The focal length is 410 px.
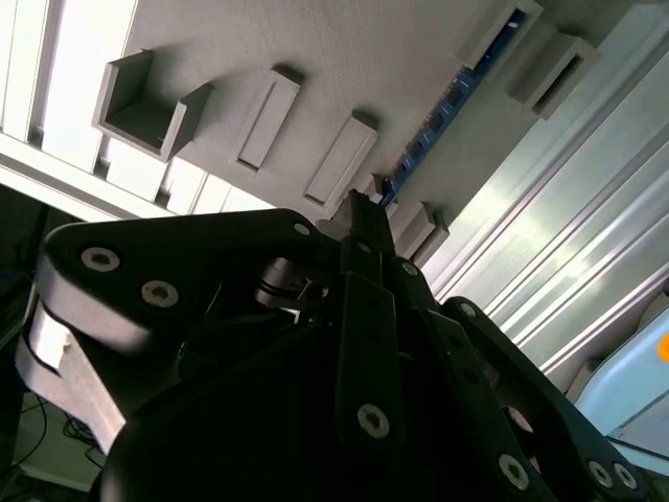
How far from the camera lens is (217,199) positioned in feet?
0.869

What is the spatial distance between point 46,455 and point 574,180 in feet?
7.088

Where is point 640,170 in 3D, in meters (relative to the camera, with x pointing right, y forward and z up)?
(0.182, 0.242, 0.046)

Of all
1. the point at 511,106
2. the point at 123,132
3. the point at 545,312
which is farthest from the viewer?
the point at 545,312

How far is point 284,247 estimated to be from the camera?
0.107 m

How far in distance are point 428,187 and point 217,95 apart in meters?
0.130

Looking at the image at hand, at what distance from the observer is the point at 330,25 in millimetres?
202

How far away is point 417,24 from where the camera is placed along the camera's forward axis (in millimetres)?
200

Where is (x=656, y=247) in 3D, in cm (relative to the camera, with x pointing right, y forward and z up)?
(21.3, 26.9, 0.1)

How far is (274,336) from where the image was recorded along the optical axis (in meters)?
0.083

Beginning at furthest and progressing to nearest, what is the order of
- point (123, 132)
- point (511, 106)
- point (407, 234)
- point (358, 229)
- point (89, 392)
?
point (407, 234) > point (511, 106) > point (123, 132) > point (358, 229) > point (89, 392)

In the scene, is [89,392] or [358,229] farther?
[358,229]

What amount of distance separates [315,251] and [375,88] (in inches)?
5.27

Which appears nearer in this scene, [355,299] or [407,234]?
[355,299]

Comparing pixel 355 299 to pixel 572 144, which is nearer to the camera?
pixel 355 299

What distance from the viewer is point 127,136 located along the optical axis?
199 millimetres

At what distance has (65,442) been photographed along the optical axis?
164.5cm

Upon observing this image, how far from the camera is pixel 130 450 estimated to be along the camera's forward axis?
5.2cm

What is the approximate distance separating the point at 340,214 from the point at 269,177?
0.102 metres

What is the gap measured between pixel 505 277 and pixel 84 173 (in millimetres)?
286

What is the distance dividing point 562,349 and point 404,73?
246 millimetres

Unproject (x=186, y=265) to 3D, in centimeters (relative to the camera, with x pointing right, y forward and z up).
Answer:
(-3.0, 8.3, -0.3)

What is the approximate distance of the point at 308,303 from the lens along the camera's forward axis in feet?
0.361
